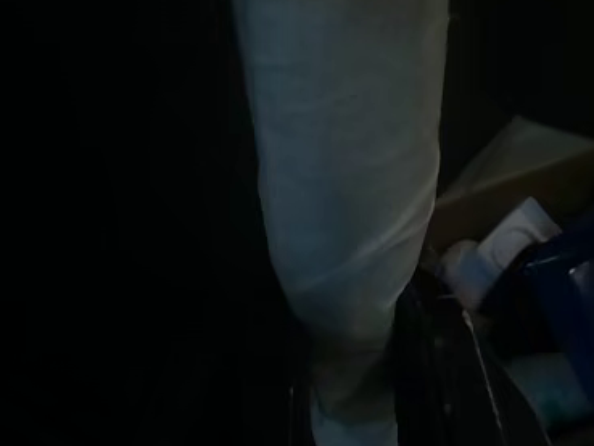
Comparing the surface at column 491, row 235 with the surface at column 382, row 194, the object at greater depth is the surface at column 491, row 235.
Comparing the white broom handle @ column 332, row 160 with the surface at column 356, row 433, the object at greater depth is the surface at column 356, row 433.
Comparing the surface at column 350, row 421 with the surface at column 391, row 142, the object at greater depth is the surface at column 350, row 421.
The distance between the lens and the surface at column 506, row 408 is 0.069 m.
